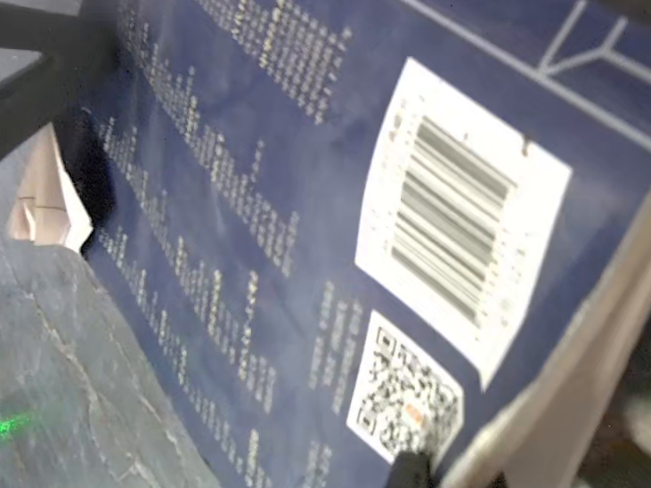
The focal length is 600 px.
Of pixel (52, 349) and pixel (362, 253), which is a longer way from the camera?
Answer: pixel (52, 349)
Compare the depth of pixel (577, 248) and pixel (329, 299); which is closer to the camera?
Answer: pixel (577, 248)
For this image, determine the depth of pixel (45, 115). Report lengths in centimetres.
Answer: about 18.2cm
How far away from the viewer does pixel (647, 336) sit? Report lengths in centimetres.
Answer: about 9.1cm
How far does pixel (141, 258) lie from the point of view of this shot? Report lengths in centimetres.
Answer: about 18.8cm
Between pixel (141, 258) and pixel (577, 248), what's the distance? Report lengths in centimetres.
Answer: about 13.7cm
